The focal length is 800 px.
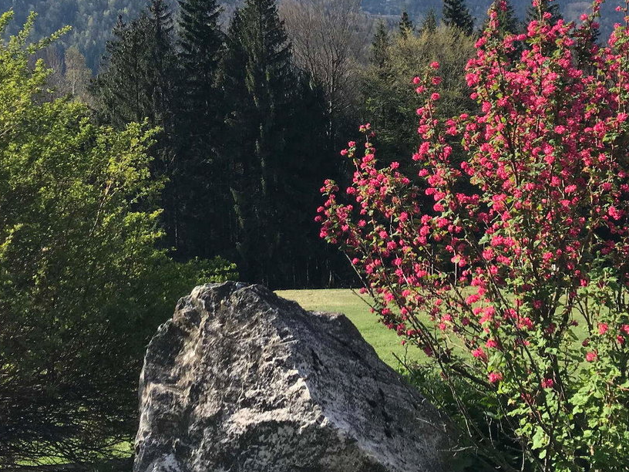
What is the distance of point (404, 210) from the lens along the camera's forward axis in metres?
7.29

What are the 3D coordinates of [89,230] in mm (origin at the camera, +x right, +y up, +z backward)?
(-2570, 80, -9498)

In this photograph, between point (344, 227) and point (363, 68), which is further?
point (363, 68)

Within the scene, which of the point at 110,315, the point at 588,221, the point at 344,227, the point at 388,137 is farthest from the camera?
the point at 388,137

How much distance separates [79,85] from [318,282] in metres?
41.0

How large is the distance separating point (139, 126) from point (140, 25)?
1491 inches

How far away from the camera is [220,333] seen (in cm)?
732

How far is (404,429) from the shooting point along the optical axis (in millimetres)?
7165

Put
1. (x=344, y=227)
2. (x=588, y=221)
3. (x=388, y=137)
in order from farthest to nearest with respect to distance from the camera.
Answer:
(x=388, y=137), (x=344, y=227), (x=588, y=221)

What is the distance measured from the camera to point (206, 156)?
156 ft

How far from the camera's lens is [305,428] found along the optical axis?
21.8ft

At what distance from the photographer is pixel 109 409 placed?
9.74 meters

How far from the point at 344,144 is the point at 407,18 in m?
13.7

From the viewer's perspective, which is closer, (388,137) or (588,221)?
(588,221)

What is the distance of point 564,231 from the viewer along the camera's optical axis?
629 cm

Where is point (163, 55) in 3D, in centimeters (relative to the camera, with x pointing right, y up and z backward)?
(-866, 1045, -4624)

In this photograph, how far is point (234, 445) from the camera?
6865 mm

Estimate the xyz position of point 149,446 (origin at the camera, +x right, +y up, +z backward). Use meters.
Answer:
(-1.39, -1.78, -7.24)

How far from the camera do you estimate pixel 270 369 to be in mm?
6954

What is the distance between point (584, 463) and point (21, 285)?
5937mm

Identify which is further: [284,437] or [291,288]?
[291,288]

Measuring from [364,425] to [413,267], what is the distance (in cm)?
142

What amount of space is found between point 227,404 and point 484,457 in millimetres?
2320
